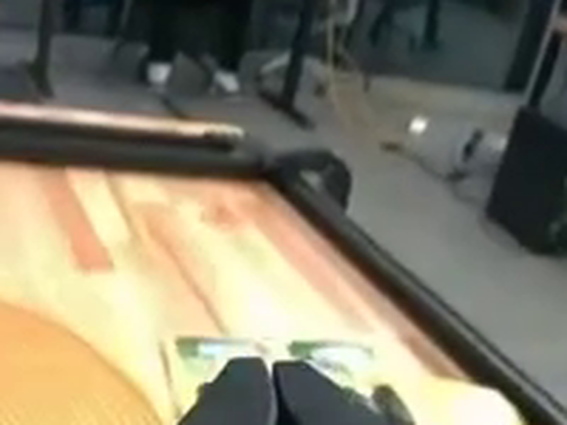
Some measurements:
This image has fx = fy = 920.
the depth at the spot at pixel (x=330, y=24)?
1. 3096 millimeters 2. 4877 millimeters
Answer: 2
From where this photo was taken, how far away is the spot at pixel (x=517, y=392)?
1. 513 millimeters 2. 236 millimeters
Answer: 1
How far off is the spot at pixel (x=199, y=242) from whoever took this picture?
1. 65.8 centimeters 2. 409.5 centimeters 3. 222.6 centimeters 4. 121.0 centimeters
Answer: 1
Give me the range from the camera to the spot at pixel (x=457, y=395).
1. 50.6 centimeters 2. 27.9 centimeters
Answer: 1
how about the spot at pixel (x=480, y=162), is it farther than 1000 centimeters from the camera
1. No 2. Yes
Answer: 1
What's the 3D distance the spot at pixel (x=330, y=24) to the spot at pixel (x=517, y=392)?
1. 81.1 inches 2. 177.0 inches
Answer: 2
